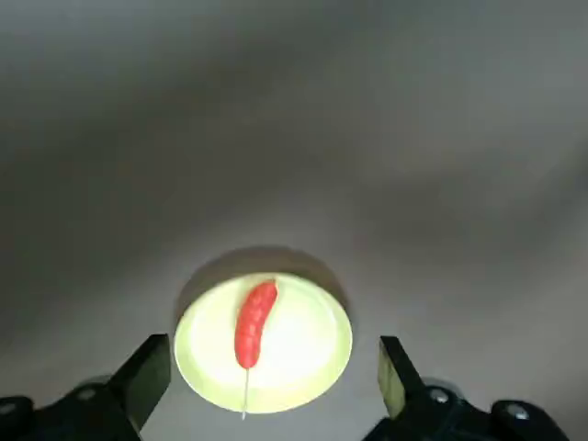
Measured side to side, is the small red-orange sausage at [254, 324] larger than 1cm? Yes
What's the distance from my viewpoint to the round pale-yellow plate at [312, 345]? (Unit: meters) Approximately 0.408m
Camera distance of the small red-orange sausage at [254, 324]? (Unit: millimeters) Approximately 371mm
